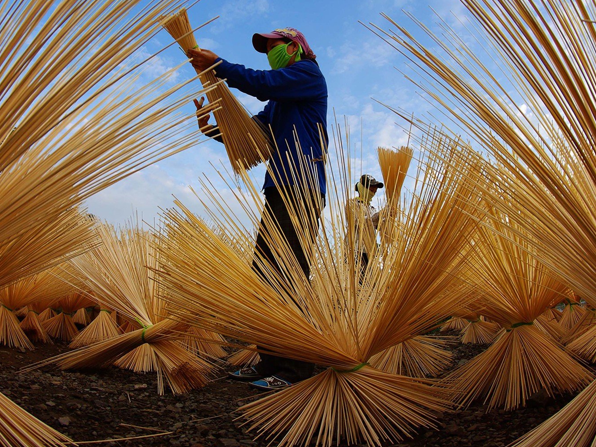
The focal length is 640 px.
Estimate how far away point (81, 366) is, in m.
2.85
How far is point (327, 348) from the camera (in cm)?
197.2
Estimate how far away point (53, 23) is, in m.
1.50
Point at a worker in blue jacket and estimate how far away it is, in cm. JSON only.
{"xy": [285, 161], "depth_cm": 282.4}
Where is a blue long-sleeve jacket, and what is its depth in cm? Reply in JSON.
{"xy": [288, 114], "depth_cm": 286.5}
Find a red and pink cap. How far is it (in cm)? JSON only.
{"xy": [286, 36], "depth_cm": 303.8}
